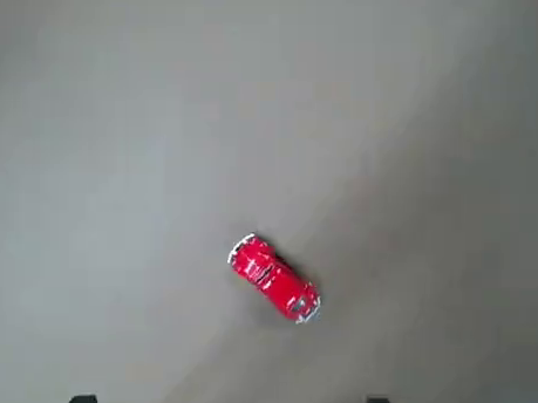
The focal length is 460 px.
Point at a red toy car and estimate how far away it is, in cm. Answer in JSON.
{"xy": [252, 257], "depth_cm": 49.9}
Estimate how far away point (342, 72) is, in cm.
48.4
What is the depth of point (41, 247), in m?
0.521
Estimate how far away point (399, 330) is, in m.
0.535
